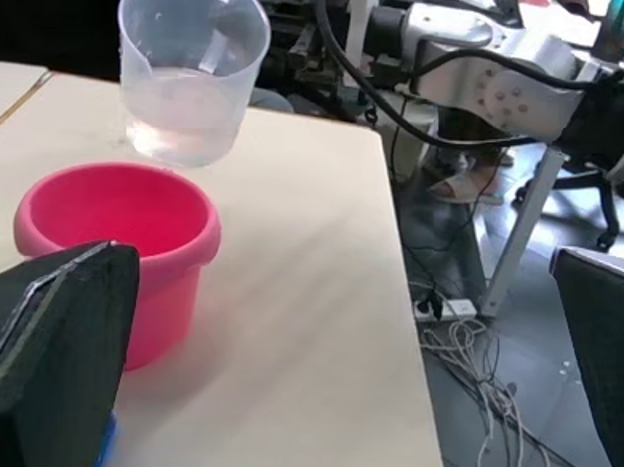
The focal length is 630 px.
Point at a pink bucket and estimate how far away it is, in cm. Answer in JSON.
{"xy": [144, 207], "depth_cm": 40.2}
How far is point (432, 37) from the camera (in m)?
0.432
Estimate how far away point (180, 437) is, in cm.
33.3
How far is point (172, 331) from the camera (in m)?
0.374
